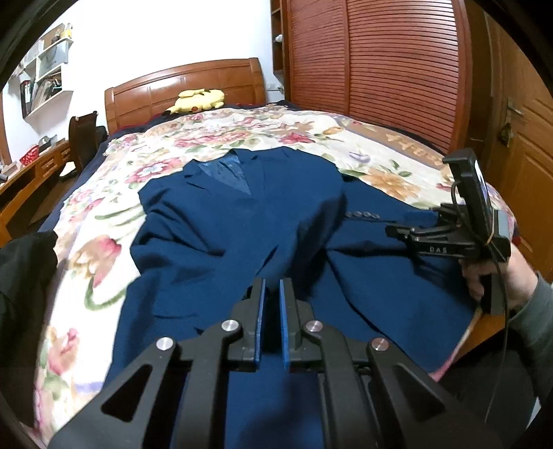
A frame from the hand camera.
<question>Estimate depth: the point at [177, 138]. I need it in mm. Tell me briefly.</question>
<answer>The estimated depth of the point at [177, 138] from the camera is 976 millimetres.</answer>
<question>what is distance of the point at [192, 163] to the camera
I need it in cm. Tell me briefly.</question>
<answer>Looking through the camera, the point at [192, 163] is about 54.2 centimetres away.</answer>
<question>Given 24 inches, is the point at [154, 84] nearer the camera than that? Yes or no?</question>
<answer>No</answer>
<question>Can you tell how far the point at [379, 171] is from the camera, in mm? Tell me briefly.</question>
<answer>Measured from the camera, the point at [379, 171] is 509 millimetres away.</answer>
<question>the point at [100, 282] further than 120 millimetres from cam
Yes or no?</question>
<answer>Yes</answer>
